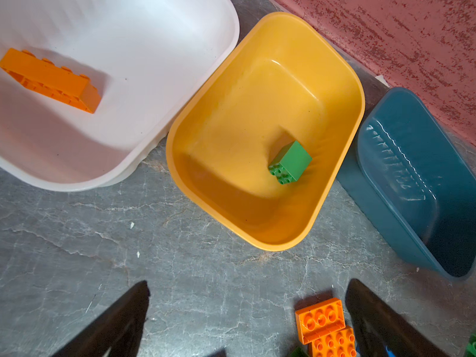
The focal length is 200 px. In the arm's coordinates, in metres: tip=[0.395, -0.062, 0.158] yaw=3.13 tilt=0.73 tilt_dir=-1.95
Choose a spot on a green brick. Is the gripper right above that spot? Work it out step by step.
Green brick: pixel (292, 160)
Spot straight below the gripper: (206, 251)
Gap right in the image ≈ 0.095 m
Gap up in the image ≈ 0.099 m
Image right, in the arm's axes = (cos(yaw), sin(yaw)) = (cos(3.13), sin(3.13)) = (-1.000, 0.012)
Image up, in the arm's axes = (-sin(yaw), cos(yaw)) = (-0.012, -1.000)
Move = gap right × image right + gap up × image up = 0.095 × (-1.000, 0.012) + 0.099 × (-0.012, -1.000) = (-0.096, -0.098) m
New position = tip + move = (0.395, -0.062) + (-0.096, -0.098) = (0.299, -0.160) m
Distance to move = √((-0.096)² + (-0.098)²) = 0.137 m
Lined up (within 0.02 m)? 0.137 ≥ 0.02, so no
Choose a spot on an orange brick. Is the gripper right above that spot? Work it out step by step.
Orange brick: pixel (319, 319)
Spot straight below the gripper: (206, 251)
Gap right in the image ≈ 0.145 m
Gap up in the image ≈ -0.082 m
Image right, in the arm's axes = (cos(yaw), sin(yaw)) = (cos(3.13), sin(3.13)) = (-1.000, 0.012)
Image up, in the arm's axes = (-sin(yaw), cos(yaw)) = (-0.012, -1.000)
Move = gap right × image right + gap up × image up = 0.145 × (-1.000, 0.012) + (-0.082) × (-0.012, -1.000) = (-0.144, 0.084) m
New position = tip + move = (0.395, -0.062) + (-0.144, 0.084) = (0.251, 0.022) m
Distance to move = √((-0.144)² + 0.084²) = 0.167 m
Lined up (within 0.02 m)? 0.167 ≥ 0.02, so no
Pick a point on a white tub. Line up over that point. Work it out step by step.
White tub: pixel (147, 48)
Spot straight below the gripper: (206, 251)
Gap right in the image ≈ -0.080 m
Gap up in the image ≈ 0.223 m
Image right, in the arm's axes = (cos(yaw), sin(yaw)) = (cos(3.13), sin(3.13)) = (-1.000, 0.012)
Image up, in the arm's axes = (-sin(yaw), cos(yaw)) = (-0.012, -1.000)
Move = gap right × image right + gap up × image up = -0.080 × (-1.000, 0.012) + 0.223 × (-0.012, -1.000) = (0.077, -0.224) m
New position = tip + move = (0.395, -0.062) + (0.077, -0.224) = (0.472, -0.286) m
Distance to move = √(0.077² + (-0.224)²) = 0.237 m
Lined up before moving (within 0.02 m)? 0.237 ≥ 0.02, so no
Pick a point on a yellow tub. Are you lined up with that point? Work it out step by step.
Yellow tub: pixel (282, 93)
Spot straight below the gripper: (206, 251)
Gap right in the image ≈ 0.102 m
Gap up in the image ≈ 0.203 m
Image right, in the arm's axes = (cos(yaw), sin(yaw)) = (cos(3.13), sin(3.13)) = (-1.000, 0.012)
Image up, in the arm's axes = (-sin(yaw), cos(yaw)) = (-0.012, -1.000)
Move = gap right × image right + gap up × image up = 0.102 × (-1.000, 0.012) + 0.203 × (-0.012, -1.000) = (-0.104, -0.202) m
New position = tip + move = (0.395, -0.062) + (-0.104, -0.202) = (0.291, -0.264) m
Distance to move = √((-0.104)² + (-0.202)²) = 0.227 m
Lined up (within 0.02 m)? 0.227 ≥ 0.02, so no
